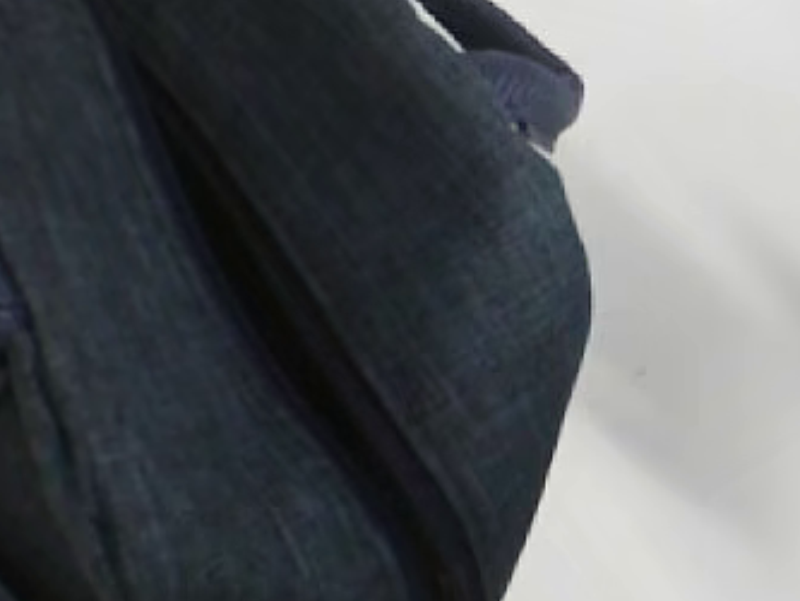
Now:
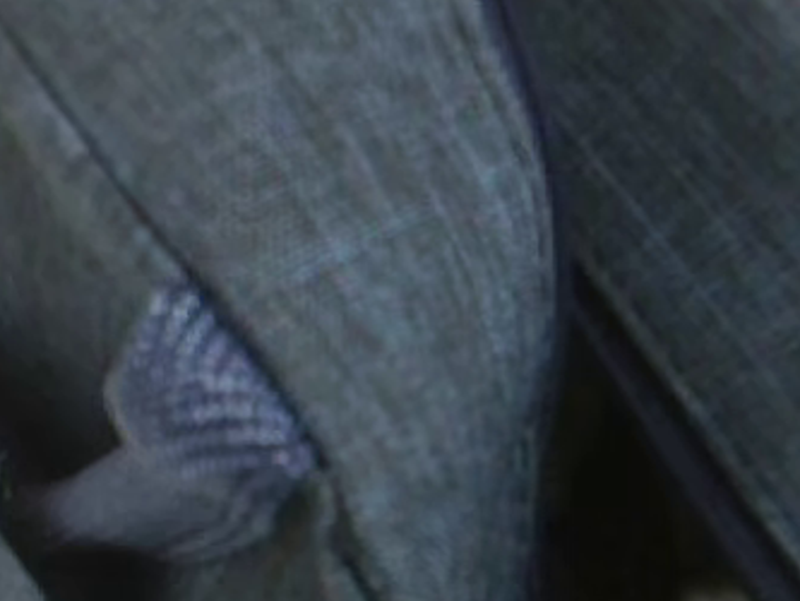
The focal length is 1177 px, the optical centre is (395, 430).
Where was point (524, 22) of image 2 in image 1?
[200, 23]
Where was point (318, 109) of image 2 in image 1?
[40, 80]
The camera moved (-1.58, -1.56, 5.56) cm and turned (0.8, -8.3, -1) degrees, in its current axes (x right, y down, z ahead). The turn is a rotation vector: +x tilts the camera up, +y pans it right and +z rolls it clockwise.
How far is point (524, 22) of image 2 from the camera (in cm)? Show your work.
Match in image 1: (200, 23)
Lens distortion: small
With the camera's turn undone = (200, 23) rotated by (-0.8, 8.3, 1) degrees = (380, 45)
Parallax in x = 380 − 524 = -144 px
Pixels from centre = 380 − 395 = -15 px
Depth = (focal length × move right − pixels from centre × move ahead) ÷ parallax = (1177 × (-1.58) − (-15) × 5.56) ÷ (-144) = (-1859.66 − (-83.4)) ÷ (-144) = -1776.26 ÷ (-144) = 12.3 cm
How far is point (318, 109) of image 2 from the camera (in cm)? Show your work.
Match in image 1: (40, 80)
Lens distortion: small
With the camera's turn undone = (40, 80) rotated by (-0.8, 8.3, 1) degrees = (226, 104)
Parallax in x = 226 − 318 = -92 px
Pixels from centre = 226 − 395 = -169 px
Depth = (focal length × move right − pixels from centre × move ahead) ÷ parallax = (1177 × (-1.58) − (-169) × 5.56) ÷ (-92) = (-1859.66 − (-939.64)) ÷ (-92) = -920.02 ÷ (-92) = 10.0 cm
